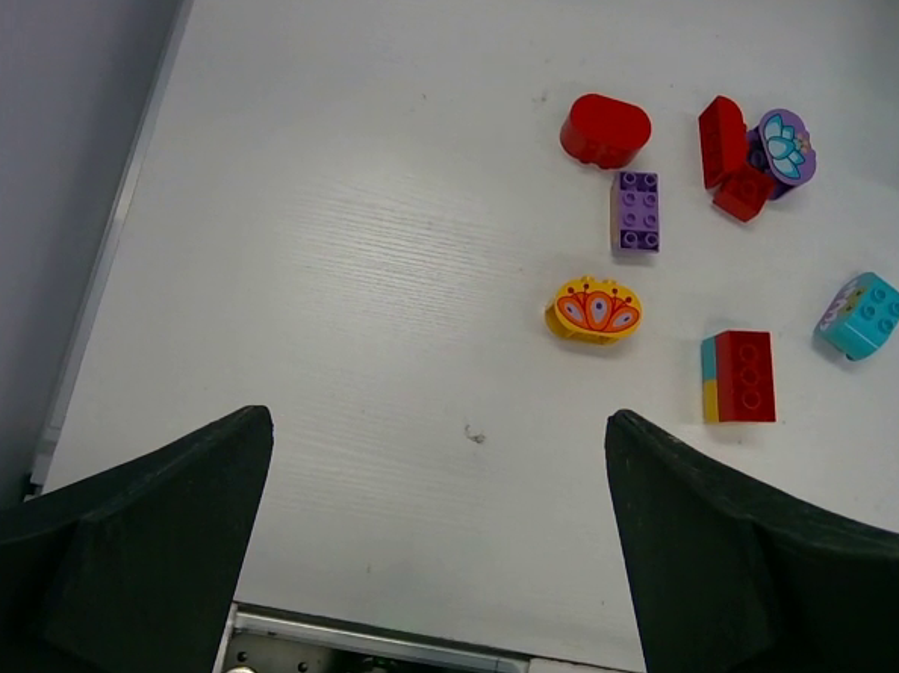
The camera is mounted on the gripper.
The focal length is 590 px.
Query: With pixel x increasing to the right, is the yellow-orange lego at (591,312)'s x-coordinate minus the image centre's x positive or negative?
Result: positive
Query: In the camera image, which side of the yellow-orange lego at (591,312), left or right, is the one farther from the gripper?
Result: right
